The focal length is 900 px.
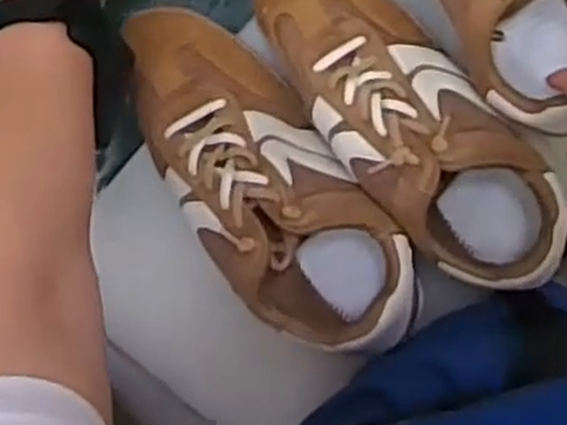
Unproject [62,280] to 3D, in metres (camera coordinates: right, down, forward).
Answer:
(-0.094, 0.029, 0.383)

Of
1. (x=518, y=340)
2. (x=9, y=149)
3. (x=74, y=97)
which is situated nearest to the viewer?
(x=9, y=149)

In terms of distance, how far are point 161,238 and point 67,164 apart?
6.99 inches

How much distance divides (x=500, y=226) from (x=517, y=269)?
60 mm

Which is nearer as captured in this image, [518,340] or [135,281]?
[518,340]

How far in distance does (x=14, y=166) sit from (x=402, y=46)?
0.273 metres

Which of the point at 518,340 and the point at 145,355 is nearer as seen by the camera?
the point at 518,340

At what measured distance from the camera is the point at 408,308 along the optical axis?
54.9cm

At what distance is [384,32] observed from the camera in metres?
0.566

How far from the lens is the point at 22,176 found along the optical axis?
39.2 cm

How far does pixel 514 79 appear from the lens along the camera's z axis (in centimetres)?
58.2

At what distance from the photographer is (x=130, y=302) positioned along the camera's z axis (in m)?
0.592

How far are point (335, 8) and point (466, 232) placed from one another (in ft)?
0.556

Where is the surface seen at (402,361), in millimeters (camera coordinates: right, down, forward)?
(65, 82, 502)

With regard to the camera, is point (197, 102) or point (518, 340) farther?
point (197, 102)

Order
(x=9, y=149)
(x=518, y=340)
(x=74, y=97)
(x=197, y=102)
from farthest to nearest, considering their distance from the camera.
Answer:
(x=197, y=102) → (x=518, y=340) → (x=74, y=97) → (x=9, y=149)

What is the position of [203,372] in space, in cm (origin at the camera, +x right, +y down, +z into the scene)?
(-5.2, 10.4, 59.0)

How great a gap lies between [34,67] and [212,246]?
0.577 feet

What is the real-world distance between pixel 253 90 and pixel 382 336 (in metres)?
0.168

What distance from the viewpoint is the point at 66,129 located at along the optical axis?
1.382ft

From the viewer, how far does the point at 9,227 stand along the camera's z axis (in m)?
0.378

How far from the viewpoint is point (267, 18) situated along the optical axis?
1.859 ft

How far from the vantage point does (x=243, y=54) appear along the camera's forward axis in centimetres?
56.8
